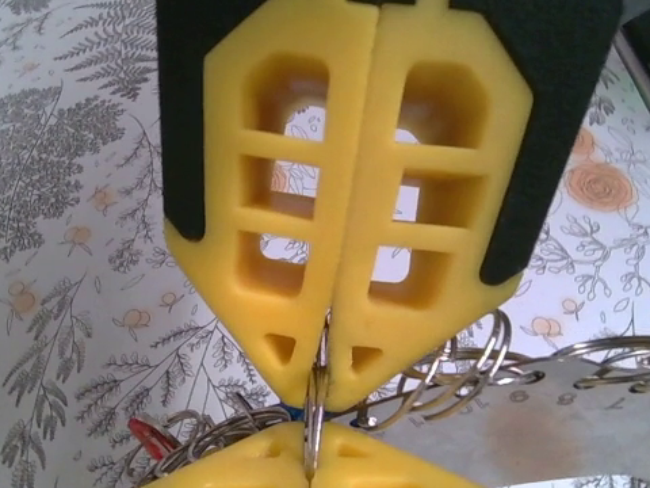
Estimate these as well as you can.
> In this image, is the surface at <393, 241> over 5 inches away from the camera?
no
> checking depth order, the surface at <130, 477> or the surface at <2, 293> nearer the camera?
the surface at <130, 477>
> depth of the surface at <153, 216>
12 inches
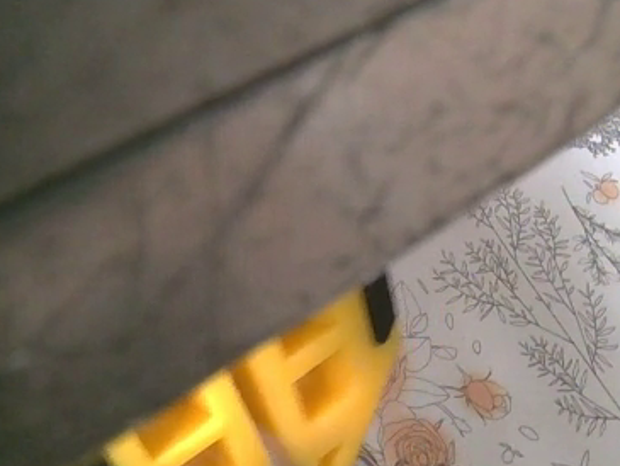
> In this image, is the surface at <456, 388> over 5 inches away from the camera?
yes
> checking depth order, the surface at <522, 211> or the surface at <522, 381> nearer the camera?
the surface at <522, 381>
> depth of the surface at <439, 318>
11 inches
